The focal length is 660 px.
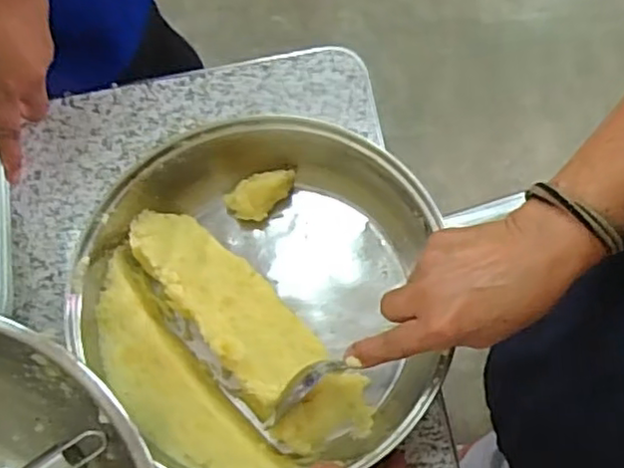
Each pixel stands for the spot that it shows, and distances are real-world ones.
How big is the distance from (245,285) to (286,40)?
1.03 metres

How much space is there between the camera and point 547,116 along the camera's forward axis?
4.493ft

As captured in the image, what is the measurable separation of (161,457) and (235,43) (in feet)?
3.62

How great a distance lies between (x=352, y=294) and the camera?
53.0cm

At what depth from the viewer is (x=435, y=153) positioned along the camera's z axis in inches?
52.85

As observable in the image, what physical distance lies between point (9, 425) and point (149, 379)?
105 mm

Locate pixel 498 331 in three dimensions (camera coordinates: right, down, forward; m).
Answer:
(0.108, 0.056, 0.372)

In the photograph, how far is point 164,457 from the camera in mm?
464

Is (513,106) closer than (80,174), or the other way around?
(80,174)

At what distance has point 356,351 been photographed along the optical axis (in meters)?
0.43

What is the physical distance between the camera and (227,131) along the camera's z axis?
0.51 meters

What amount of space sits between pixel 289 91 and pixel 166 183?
140 millimetres

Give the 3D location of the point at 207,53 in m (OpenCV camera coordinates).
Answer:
(-0.211, -0.368, 1.397)

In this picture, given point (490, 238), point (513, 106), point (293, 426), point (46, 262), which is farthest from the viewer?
point (513, 106)

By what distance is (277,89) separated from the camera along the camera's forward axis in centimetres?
59.6

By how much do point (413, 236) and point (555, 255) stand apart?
163 mm

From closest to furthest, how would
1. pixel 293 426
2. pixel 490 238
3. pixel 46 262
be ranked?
pixel 490 238 < pixel 293 426 < pixel 46 262

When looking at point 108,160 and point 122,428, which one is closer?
point 122,428

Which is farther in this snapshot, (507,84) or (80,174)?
(507,84)

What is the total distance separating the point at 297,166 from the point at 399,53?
0.94 meters

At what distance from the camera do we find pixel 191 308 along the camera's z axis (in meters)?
0.49

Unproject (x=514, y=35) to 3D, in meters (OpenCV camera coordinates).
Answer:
(0.433, -0.423, 1.414)

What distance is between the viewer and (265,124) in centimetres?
51.5
